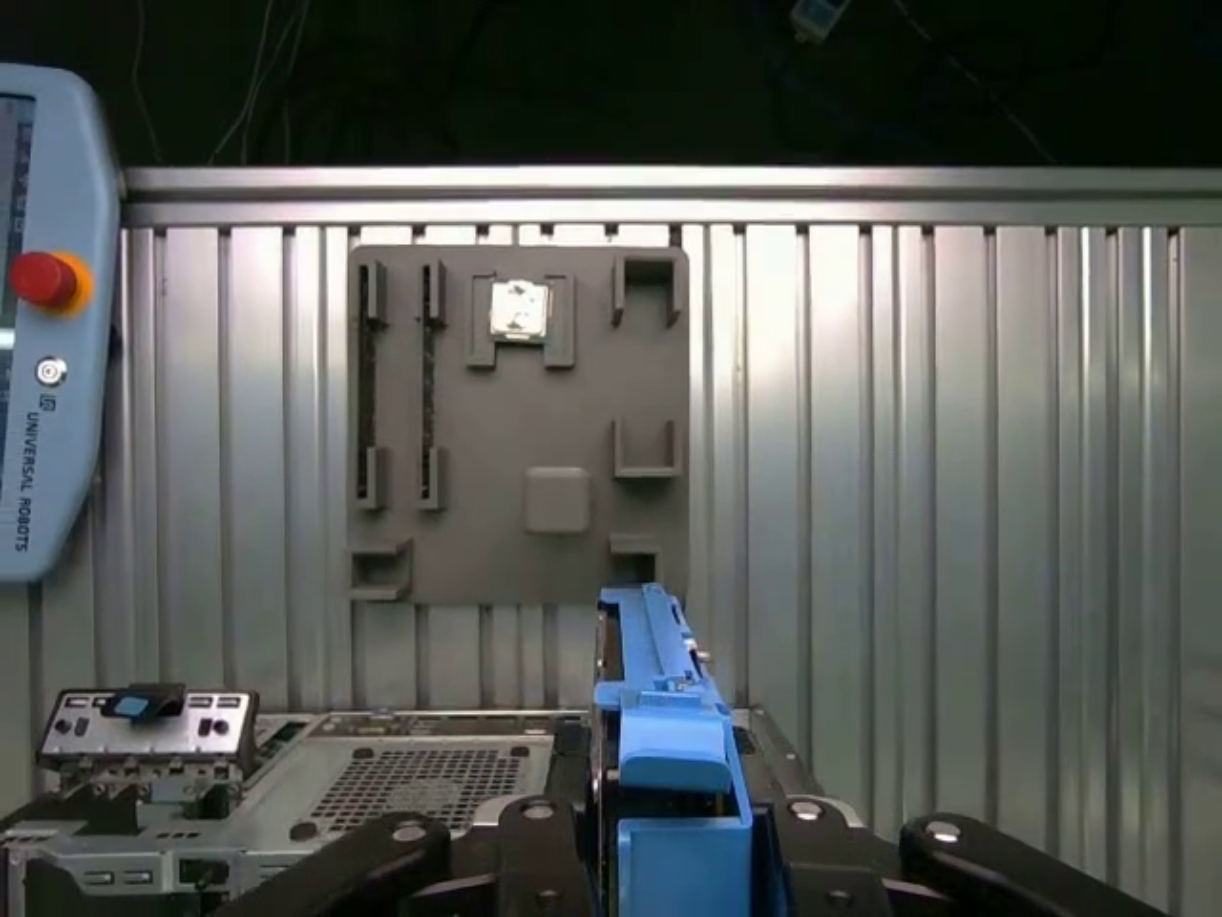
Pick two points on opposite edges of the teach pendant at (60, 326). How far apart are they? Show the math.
Physical span ≈ 27.5 cm
Edges: (60, 69), (60, 551)
Apparent span = 551 - 69 = 482 px
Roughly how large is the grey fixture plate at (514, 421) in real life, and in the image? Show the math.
Physical span ≈ 21.9 cm
Edges: (517, 245), (517, 604)
Apparent span = 604 - 245 = 359 px
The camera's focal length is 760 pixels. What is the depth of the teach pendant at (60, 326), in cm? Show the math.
Depth = focal length · physical span / apparent span = 760 · 27.5 / 482 = 43.4 cm
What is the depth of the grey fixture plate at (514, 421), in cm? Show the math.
Depth = focal length · physical span / apparent span = 760 · 21.9 / 359 = 46.4 cm
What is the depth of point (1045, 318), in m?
0.477
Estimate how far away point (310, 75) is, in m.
1.296
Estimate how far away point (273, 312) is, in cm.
46.4
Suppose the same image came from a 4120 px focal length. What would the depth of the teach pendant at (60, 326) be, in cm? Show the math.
Depth = focal length · physical span / apparent span = 4120 · 27.5 / 482 = 235.1 cm
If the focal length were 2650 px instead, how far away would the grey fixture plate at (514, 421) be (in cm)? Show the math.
Depth = focal length · physical span / apparent span = 2650 · 21.9 / 359 = 161.7 cm
